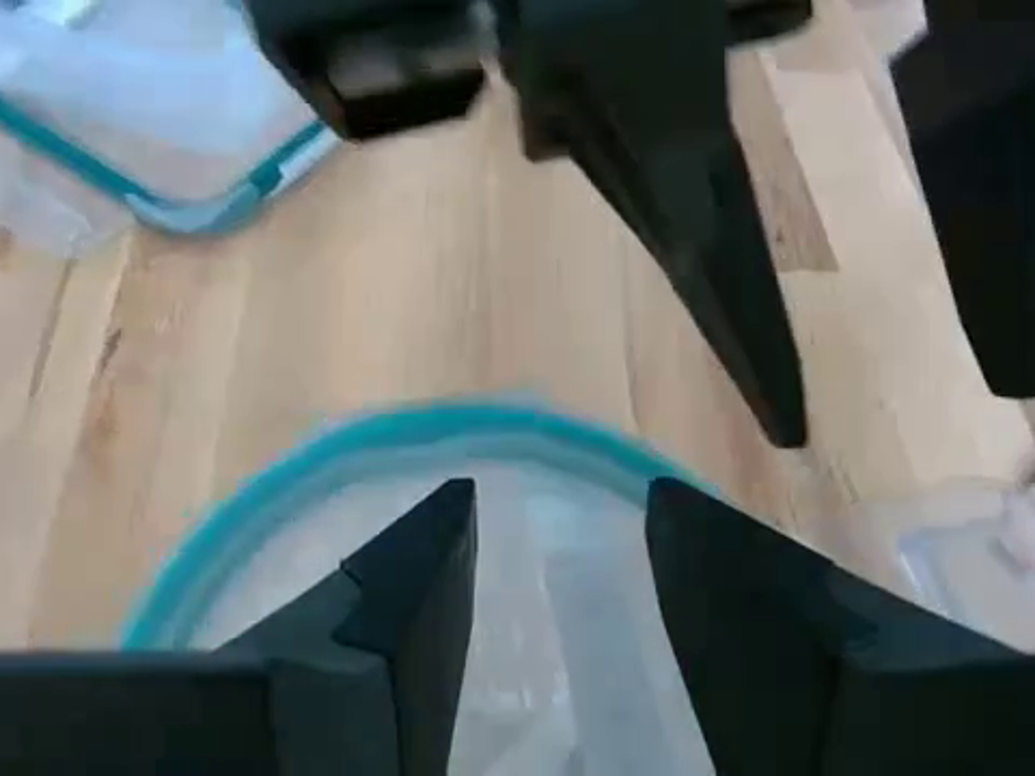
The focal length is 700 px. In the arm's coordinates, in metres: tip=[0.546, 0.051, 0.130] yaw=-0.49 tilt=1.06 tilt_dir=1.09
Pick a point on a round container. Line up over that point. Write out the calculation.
Round container: at (574, 697)
Spot straight below the gripper: (549, 704)
Offset right in the picture ≈ 0.007 m
Offset up in the picture ≈ 0.002 m
Picture right, in the arm's axes = (cos(yaw), sin(yaw)) = (cos(-0.49), sin(-0.49)) = (0.882, -0.471)
Picture up, in the arm's axes = (-sin(yaw), cos(yaw)) = (0.471, 0.882)
Move = offset right · picture right + offset up · picture up = 0.007 · (0.882, -0.471) + 0.002 · (0.471, 0.882) = (0.007, -0.002) m
New position = tip + move = (0.546, 0.051) + (0.007, -0.002) = (0.553, 0.049) m
Distance to move = √(0.007² + (-0.002)²) = 0.007 m
Lined up before moving (within 0.02 m)? 0.007 < 0.02, so yes
